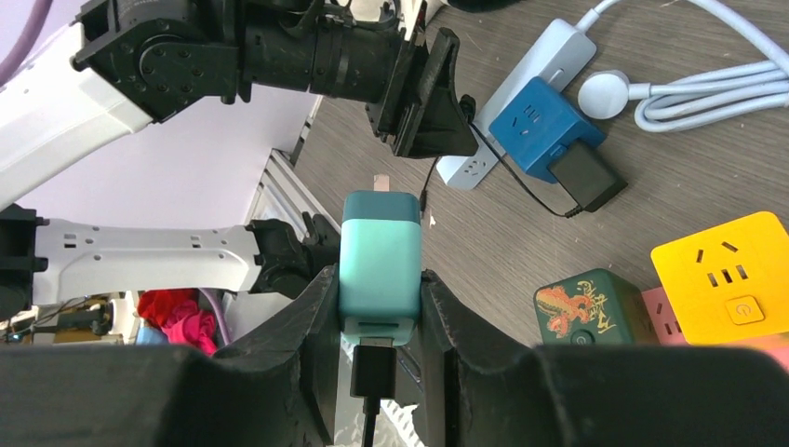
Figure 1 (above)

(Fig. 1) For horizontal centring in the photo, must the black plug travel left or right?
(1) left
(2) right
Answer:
(1) left
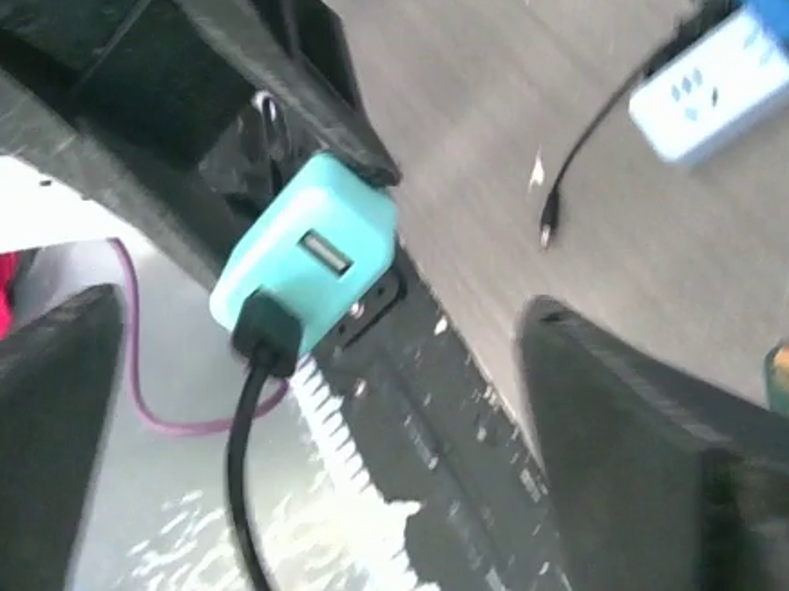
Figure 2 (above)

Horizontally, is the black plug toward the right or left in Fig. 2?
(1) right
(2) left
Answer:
(2) left
